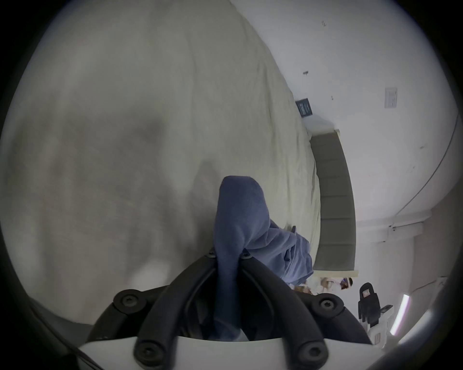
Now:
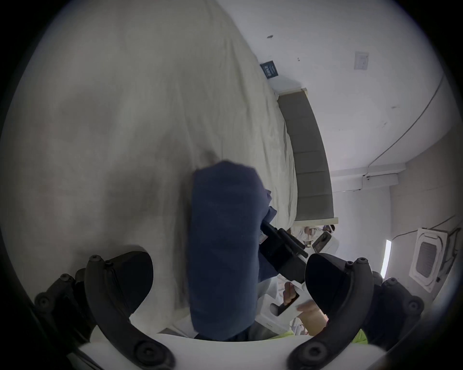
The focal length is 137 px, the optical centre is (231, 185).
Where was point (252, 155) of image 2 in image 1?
[273, 184]
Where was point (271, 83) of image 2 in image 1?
[305, 122]
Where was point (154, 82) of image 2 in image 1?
[168, 80]
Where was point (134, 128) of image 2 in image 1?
[134, 109]
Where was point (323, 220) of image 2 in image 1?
[343, 272]
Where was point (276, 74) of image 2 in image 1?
[310, 113]
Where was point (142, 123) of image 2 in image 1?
[144, 108]
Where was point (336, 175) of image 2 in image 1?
[363, 225]
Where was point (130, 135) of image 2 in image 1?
[128, 114]
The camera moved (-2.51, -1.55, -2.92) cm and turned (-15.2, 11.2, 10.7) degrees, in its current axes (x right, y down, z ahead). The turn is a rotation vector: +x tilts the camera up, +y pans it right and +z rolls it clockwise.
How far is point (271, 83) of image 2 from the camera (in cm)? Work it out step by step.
In image 1: (305, 122)
Lens distortion: too large to triangulate
Depth ≈ 100.5 cm
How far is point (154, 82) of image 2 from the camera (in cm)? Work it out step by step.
In image 1: (168, 80)
Lens distortion: too large to triangulate
Depth ≈ 7.9 cm
